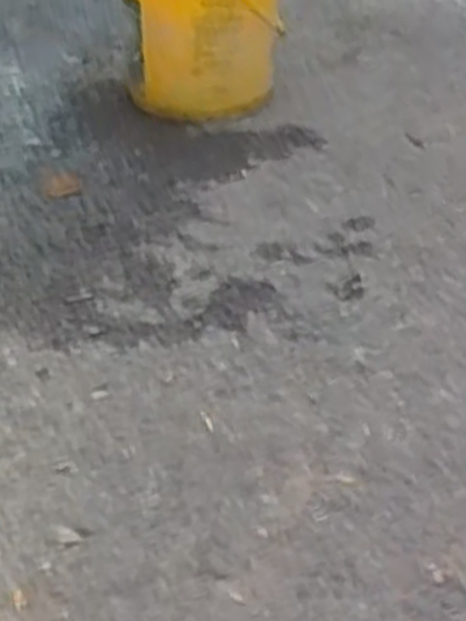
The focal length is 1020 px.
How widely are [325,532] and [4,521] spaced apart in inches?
10.11

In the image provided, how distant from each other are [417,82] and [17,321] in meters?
0.849

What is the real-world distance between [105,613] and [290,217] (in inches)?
24.57

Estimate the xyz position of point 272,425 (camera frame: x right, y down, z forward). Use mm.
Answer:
(35, 105, 919)

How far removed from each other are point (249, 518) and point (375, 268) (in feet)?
1.454

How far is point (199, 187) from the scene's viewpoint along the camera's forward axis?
134.0cm

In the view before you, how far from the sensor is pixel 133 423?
92.3cm

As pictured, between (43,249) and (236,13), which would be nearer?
(43,249)

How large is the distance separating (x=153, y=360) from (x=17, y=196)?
0.381m

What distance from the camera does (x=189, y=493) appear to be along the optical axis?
84.5cm

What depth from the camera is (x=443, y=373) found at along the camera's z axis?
995 millimetres

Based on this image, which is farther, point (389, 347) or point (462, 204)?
point (462, 204)

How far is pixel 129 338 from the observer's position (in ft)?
3.404

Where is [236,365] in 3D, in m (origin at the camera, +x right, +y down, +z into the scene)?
(0.004, 0.055, 1.005)

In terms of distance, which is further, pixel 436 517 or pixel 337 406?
pixel 337 406

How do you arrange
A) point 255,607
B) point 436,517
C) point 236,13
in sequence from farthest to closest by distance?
point 236,13
point 436,517
point 255,607

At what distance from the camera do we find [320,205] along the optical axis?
4.130 ft

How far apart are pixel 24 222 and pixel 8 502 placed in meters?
0.481

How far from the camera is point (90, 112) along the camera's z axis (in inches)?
61.99

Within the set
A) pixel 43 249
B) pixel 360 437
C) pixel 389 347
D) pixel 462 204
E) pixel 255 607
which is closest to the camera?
pixel 255 607

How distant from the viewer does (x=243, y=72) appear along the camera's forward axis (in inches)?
60.69

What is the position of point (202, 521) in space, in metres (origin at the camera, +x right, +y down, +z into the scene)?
(-0.024, 0.170, 0.816)

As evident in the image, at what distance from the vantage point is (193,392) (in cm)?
96.3
